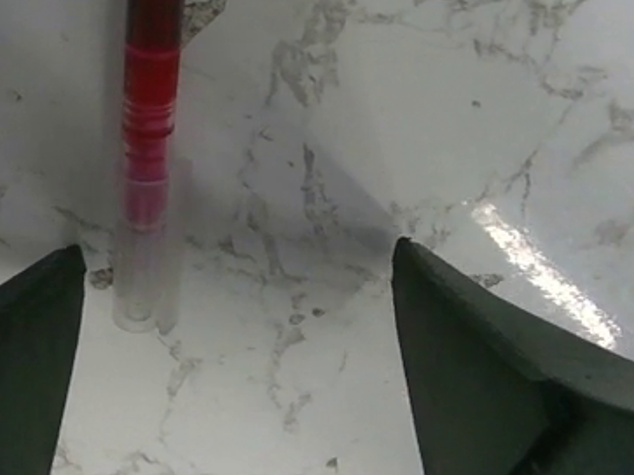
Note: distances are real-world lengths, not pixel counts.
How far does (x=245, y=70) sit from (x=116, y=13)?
0.026 metres

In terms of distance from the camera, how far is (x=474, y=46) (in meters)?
0.128

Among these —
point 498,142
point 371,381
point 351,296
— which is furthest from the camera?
point 371,381

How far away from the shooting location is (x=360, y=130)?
136 millimetres

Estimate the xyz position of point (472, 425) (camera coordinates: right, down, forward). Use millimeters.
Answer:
(22, 27, 104)

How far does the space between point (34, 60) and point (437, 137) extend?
7.9cm

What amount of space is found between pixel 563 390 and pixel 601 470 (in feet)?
0.034

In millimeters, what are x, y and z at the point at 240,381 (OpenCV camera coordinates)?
(-20, 37, 180)

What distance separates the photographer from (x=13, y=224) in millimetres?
139

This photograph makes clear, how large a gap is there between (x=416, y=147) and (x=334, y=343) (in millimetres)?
58

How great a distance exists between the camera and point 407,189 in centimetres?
14.7

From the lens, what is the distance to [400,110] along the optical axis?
5.31 inches

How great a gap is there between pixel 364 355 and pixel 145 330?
55mm

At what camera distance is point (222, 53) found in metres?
0.122

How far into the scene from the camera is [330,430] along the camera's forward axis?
19.7cm

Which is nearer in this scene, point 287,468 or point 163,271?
point 163,271

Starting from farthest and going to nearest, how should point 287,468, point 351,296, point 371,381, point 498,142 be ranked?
point 287,468
point 371,381
point 351,296
point 498,142

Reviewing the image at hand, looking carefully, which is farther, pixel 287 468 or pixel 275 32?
pixel 287 468

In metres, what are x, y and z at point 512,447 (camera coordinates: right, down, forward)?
(0.024, 0.025, 0.089)

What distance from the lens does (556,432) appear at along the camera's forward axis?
0.250ft

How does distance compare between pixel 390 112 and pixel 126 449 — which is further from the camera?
pixel 126 449

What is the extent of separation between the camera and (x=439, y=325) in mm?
118

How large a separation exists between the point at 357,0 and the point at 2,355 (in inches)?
3.25
